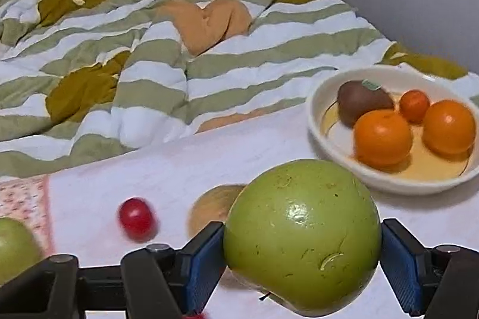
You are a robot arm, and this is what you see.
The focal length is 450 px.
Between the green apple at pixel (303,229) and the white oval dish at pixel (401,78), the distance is 42.4cm.
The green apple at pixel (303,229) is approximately 4.8cm in width.
